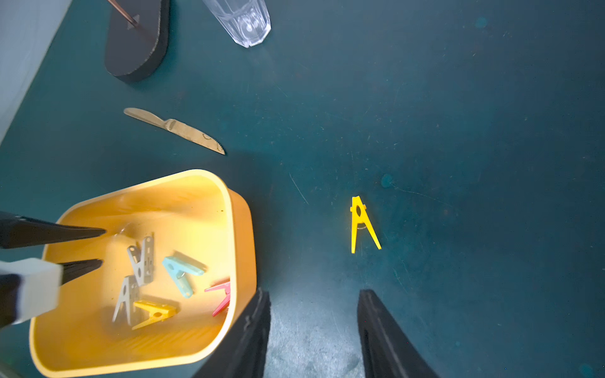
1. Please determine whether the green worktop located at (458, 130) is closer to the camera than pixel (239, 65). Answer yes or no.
Yes.
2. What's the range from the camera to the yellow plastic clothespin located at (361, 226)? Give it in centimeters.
Around 23.7 centimeters.
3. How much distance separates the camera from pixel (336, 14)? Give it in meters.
Around 0.324 meters.
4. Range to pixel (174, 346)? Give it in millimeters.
Around 209 millimeters.
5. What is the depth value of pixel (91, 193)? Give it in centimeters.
Around 34.6 centimeters.
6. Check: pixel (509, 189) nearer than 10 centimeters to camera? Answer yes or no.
No.
